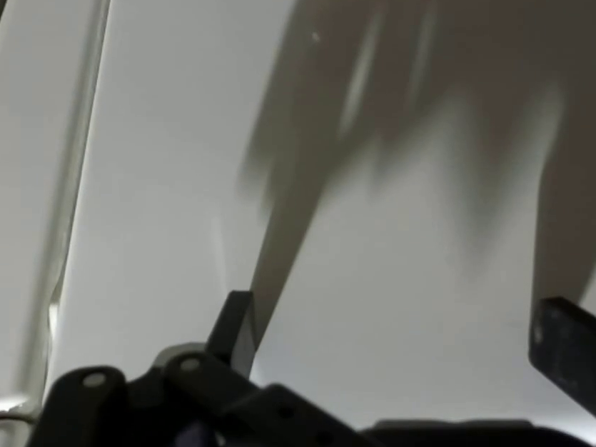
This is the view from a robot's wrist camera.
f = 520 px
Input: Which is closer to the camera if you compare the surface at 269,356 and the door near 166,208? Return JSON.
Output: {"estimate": "surface at 269,356"}
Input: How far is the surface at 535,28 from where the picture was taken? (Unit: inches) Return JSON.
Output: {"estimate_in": 8.7}
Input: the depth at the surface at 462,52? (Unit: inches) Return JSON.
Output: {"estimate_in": 8.6}
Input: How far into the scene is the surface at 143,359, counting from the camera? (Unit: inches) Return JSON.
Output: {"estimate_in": 6.8}
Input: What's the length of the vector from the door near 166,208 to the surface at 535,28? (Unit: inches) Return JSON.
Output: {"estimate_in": 6.6}
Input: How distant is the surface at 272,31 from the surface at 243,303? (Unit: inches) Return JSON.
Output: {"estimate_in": 5.9}
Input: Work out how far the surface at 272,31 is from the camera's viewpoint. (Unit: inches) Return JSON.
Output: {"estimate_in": 9.6}
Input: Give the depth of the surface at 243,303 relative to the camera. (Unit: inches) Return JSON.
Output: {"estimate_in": 5.5}
